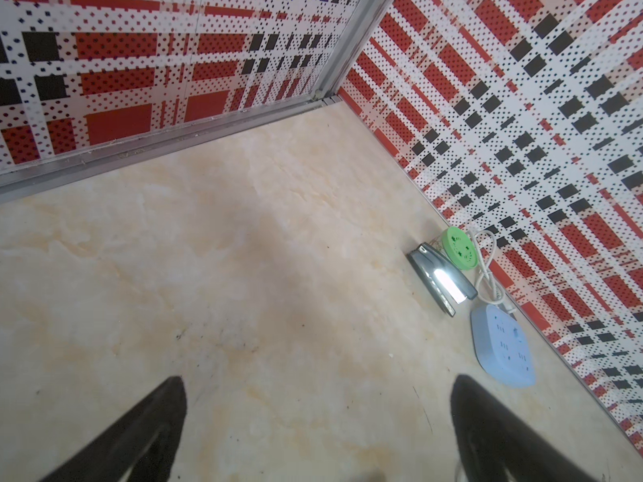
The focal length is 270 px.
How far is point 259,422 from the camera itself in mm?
223

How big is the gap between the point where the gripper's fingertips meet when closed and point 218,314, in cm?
17.5

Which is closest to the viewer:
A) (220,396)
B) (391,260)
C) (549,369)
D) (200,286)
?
(220,396)

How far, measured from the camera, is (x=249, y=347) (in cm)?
24.5

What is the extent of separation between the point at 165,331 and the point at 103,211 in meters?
0.112

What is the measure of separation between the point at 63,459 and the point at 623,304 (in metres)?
0.782

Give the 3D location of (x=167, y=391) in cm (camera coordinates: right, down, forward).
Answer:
(-4.8, 4.4, 8.4)

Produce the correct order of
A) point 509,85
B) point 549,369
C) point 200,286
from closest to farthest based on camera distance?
point 200,286 < point 509,85 < point 549,369

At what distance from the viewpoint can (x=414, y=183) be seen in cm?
60.2

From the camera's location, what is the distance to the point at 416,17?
0.455 metres

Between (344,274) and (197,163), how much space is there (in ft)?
0.693

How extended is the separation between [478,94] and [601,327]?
1.612 feet

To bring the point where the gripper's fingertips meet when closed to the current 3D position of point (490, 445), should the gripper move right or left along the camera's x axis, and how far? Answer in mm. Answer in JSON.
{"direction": "right", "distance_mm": 48}

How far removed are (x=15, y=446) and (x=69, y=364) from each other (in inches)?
1.65

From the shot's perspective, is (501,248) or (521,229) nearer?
(521,229)

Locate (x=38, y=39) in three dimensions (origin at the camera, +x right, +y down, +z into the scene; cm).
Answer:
(-20.9, -13.8, 19.6)

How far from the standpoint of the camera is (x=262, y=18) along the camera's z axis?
0.333 m

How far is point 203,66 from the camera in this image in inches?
12.74

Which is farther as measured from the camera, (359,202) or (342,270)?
(359,202)

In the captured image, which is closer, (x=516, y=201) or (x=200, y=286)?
(x=200, y=286)

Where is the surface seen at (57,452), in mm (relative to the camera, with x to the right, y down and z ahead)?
(-158, 118, 161)

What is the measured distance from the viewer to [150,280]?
22.7cm

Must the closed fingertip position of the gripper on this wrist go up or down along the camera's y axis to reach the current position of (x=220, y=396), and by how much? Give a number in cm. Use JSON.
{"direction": "down", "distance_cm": 6.6}

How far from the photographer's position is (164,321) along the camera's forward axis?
21.9 centimetres

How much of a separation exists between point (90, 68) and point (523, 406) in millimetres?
658

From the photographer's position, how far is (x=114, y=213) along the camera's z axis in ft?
0.770

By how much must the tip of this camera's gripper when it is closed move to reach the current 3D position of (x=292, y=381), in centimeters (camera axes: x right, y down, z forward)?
(-2.5, 7.2, 15.7)
